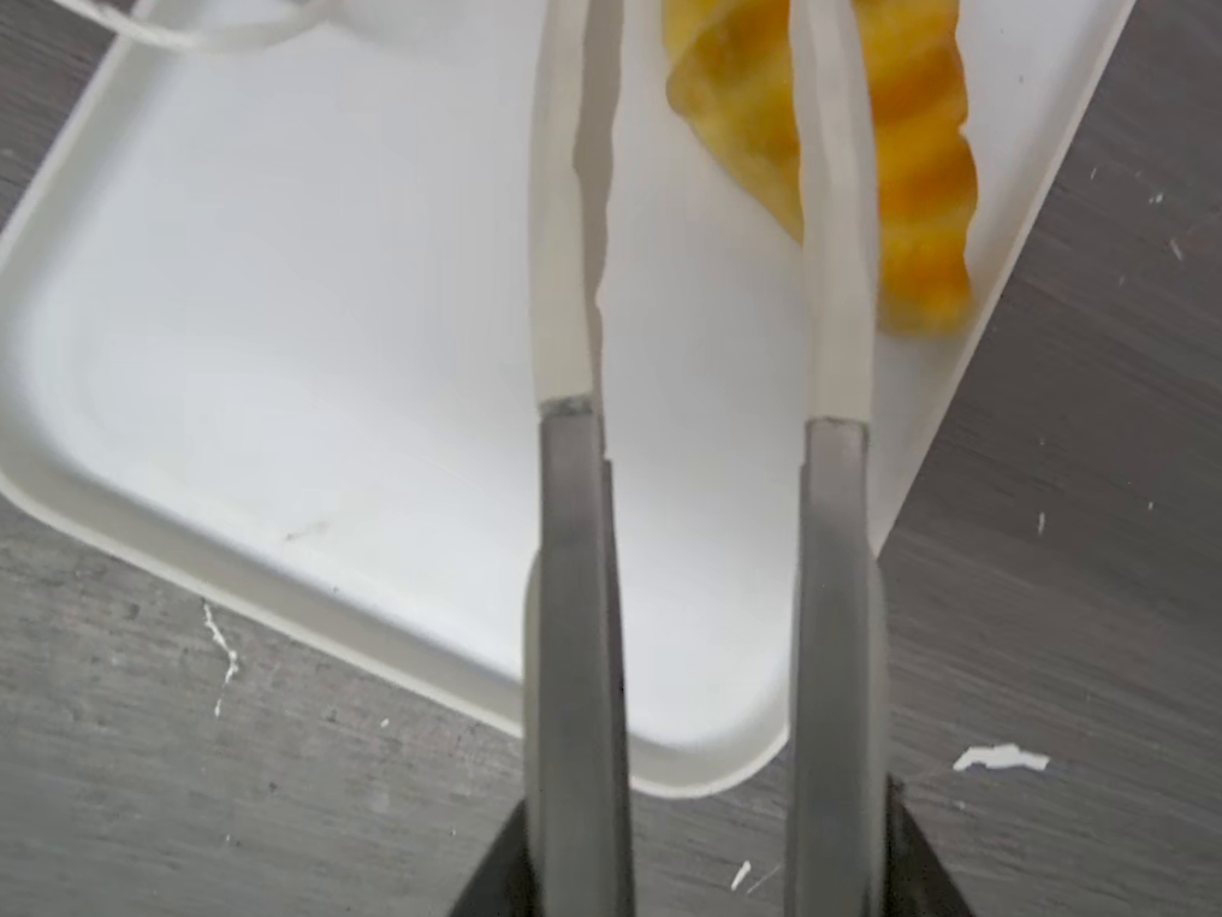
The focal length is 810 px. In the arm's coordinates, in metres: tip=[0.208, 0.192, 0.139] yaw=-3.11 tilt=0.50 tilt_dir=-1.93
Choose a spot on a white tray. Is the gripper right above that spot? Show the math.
White tray: at (238, 373)
Going straight down, the gripper lands at: (703, 835)
Error right in the image ≈ -0.091 m
Error up in the image ≈ 0.050 m
Image right, in the arm's axes = (cos(yaw), sin(yaw)) = (cos(-3.11), sin(-3.11)) = (-1.000, -0.032)
Image up, in the arm's axes = (-sin(yaw), cos(yaw)) = (0.032, -1.000)
Move = error right * image right + error up * image up = -0.091 * (-1.000, -0.032) + 0.050 * (0.032, -1.000) = (0.093, -0.047) m
Goal = tip + move = (0.208, 0.192) + (0.093, -0.047) = (0.301, 0.145) m
Distance to move = sqrt(0.093^2 + (-0.047)^2) = 0.104 m
Lined up (within 0.02 m)? 0.104 >= 0.02, so no
